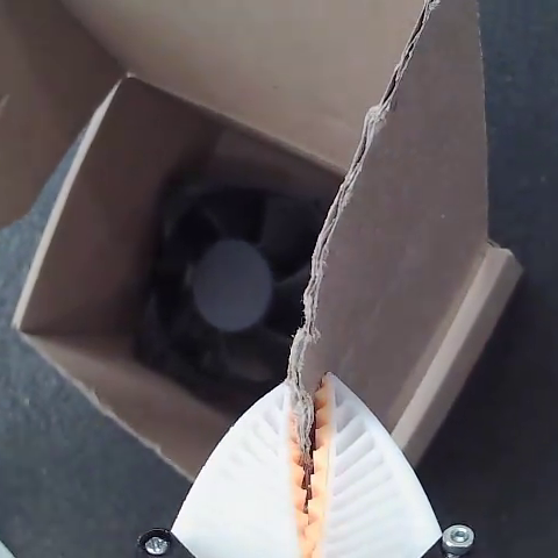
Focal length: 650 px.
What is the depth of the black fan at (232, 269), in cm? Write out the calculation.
True size ≈ 9.9 cm
Edges: (207, 393), (249, 188)
Size in the image = √((249 - 207)² + (393 - 188)²) = 209 px
Distance from the camera = focal length · true size / size in the image = 650 · 9.9 / 209 = 30.8 cm
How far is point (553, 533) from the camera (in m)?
0.25
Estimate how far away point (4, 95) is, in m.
0.20
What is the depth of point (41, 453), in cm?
36.9
